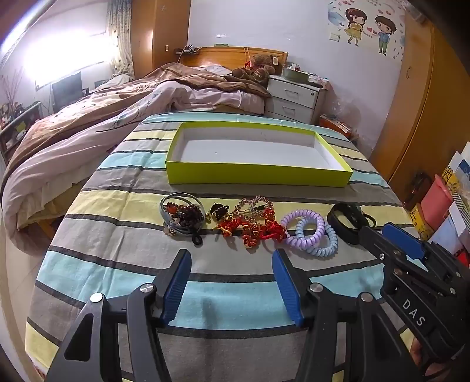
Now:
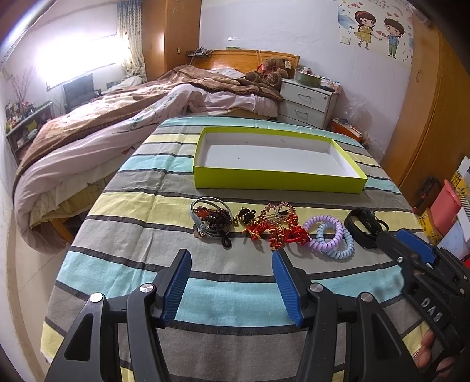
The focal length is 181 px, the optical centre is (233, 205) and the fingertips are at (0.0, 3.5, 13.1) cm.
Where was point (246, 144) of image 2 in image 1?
[226, 139]
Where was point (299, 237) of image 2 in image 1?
[275, 234]
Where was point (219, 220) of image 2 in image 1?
[189, 216]
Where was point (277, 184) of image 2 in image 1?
[255, 179]
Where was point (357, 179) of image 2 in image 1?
[342, 172]
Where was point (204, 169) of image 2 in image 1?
[178, 164]
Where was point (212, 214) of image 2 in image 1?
[182, 211]
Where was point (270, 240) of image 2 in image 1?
[243, 237]
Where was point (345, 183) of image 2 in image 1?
[329, 176]
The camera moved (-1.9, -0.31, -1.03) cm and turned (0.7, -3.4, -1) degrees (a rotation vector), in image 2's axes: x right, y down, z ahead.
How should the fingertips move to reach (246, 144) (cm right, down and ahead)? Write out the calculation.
Match in image 1: (226, 139)
Lens distortion: small
Corrected for the turn = (226, 139) rotated by (-0.7, 3.4, 1) degrees = (238, 141)
Disparity in x = 238 - 246 = -8 px, too small to triangulate
Estimated depth ≈ 34.0 cm
Right of the camera ≈ 2.7 cm
Down from the camera ≈ -11.9 cm
Offset = (right, down, depth) - fingertips = (2.7, -11.9, 34.0) - (0.0, 3.5, 13.1) = (2.7, -15.4, 20.9) cm
Between the fingers? no
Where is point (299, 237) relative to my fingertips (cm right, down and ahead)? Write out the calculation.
Match in image 1: (275, 234)
Lens distortion: too large to triangulate
Estimated depth ≈ 17.4 cm
Right of the camera ≈ 6.8 cm
Down from the camera ≈ 3.3 cm
Offset = (right, down, depth) - fingertips = (6.8, 3.3, 17.4) - (0.0, 3.5, 13.1) = (6.8, -0.2, 4.3) cm
Between the fingers? no
